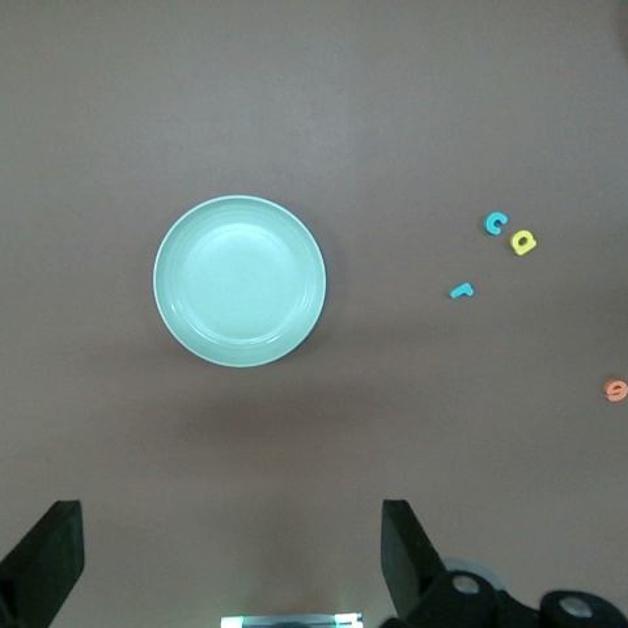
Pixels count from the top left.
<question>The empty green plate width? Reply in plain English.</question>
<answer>About 19.8 centimetres across.</answer>
